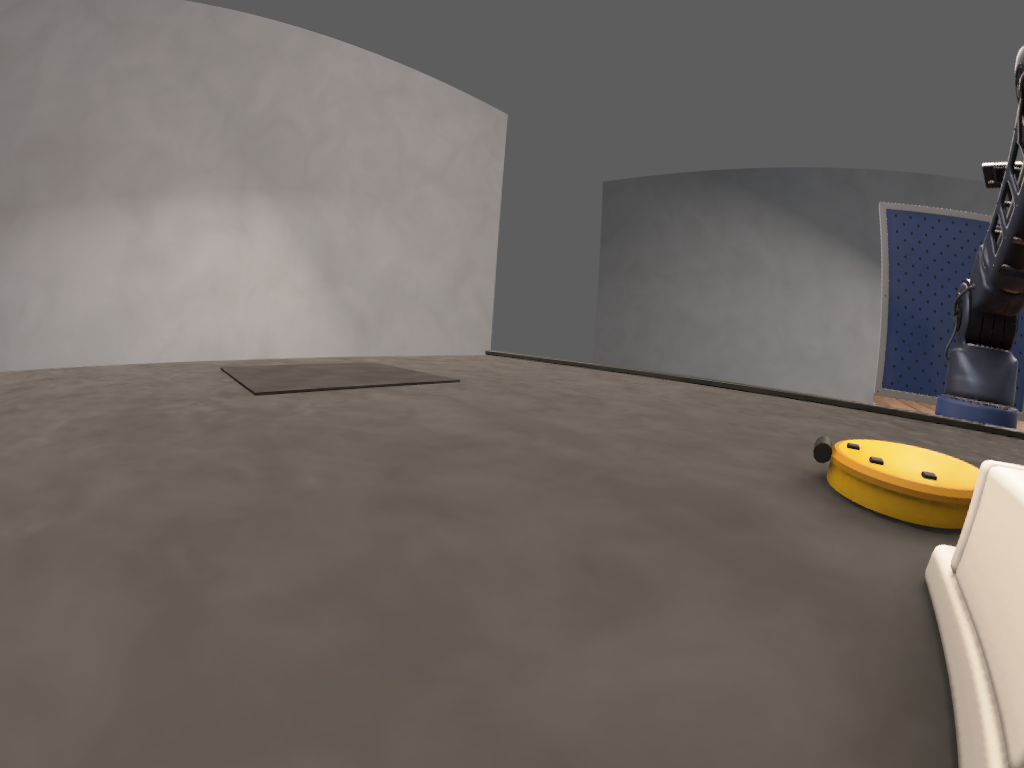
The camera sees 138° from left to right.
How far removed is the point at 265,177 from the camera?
6.943ft

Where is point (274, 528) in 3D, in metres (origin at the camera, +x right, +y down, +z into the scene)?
(-0.081, 0.049, 0.124)

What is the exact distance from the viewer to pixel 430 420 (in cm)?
30.6

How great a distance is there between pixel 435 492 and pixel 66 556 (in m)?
0.147

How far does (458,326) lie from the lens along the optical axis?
348.8cm

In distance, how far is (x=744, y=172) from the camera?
3.903 metres

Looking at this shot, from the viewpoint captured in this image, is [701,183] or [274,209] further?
[701,183]

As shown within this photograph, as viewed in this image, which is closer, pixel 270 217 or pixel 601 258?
pixel 270 217

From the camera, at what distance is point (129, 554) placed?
0.085m

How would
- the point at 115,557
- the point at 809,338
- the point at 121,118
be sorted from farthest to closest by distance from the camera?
1. the point at 809,338
2. the point at 121,118
3. the point at 115,557

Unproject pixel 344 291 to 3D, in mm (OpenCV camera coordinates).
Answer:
(-1135, -627, 2688)

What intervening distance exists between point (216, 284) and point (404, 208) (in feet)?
4.840

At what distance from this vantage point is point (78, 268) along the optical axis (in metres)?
1.368

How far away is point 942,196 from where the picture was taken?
2.386 metres

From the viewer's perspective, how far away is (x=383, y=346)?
9.800 feet

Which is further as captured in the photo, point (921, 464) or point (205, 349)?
point (205, 349)

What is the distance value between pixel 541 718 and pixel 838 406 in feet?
2.252

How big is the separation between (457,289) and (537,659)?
3.474 metres

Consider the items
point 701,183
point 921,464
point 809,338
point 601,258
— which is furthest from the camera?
point 601,258

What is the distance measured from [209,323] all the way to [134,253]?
0.641 m

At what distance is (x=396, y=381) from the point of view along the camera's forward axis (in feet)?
1.537

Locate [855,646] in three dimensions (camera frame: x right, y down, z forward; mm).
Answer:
(89, 68, 69)

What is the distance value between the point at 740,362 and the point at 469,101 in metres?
3.777
